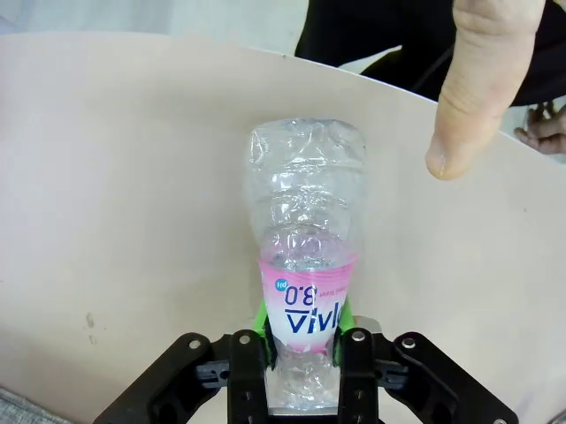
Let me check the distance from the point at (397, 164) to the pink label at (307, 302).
~4.0in
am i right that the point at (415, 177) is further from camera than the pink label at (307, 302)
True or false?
True.
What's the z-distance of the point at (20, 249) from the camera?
5.9in, roughly.
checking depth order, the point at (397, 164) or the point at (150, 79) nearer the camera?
the point at (150, 79)
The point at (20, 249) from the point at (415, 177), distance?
Approximately 9.6in.
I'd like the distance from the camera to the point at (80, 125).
Roughly 5.8in.
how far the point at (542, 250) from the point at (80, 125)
About 13.0in, straight-line.
